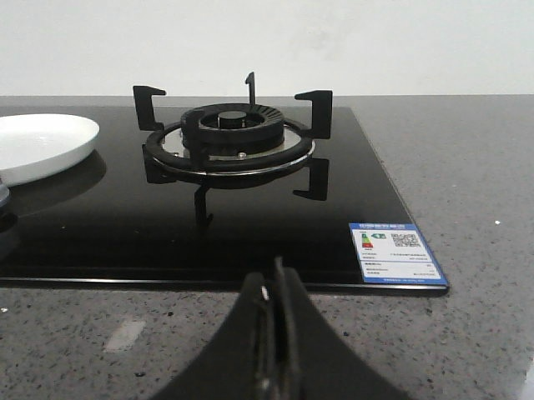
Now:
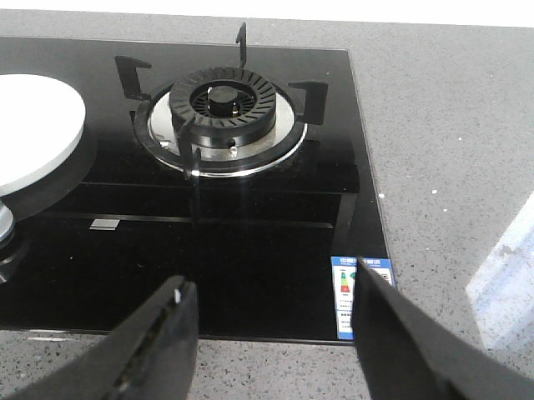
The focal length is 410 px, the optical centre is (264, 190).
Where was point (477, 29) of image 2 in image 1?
[470, 97]
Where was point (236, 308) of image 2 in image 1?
[243, 262]
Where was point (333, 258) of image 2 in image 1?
[351, 224]
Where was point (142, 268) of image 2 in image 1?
[139, 234]
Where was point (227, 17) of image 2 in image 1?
[238, 95]
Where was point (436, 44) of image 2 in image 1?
[434, 105]
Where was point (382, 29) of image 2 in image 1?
[381, 98]
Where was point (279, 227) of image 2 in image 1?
[291, 205]
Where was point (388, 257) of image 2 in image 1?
[413, 223]
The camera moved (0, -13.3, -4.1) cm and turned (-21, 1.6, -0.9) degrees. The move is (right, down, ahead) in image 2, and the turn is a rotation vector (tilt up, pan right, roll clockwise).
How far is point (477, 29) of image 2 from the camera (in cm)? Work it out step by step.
Same point in image 1: (470, 97)
Lens distortion: small
With the camera's turn undone = (470, 97) rotated by (21, -1.6, 0.9) degrees = (492, -77)
Disparity in y = -77 - 29 = -106 px
Pixels from centre = -77 - 190 = -267 px
Depth = (focal length · move down - pixels from centre · move ahead) / disparity = (410 · (-13.3) - (-267) · (-4.1)) / (-106) = (-5453 - 1094.7) / (-106) = -6547.7 / (-106) = 61.8 cm
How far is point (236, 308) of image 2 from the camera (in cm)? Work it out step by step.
Same point in image 1: (243, 262)
Lens distortion: small
With the camera's turn undone = (243, 262) rotated by (21, -1.6, 0.9) degrees = (231, 110)
Disparity in y = 110 - 308 = -198 px
Pixels from centre = 110 - 190 = -80 px
Depth = (focal length · move down - pixels from centre · move ahead) / disparity = (410 · (-13.3) - (-80) · (-4.1)) / (-198) = (-5453 - 328) / (-198) = -5781 / (-198) = 29.2 cm
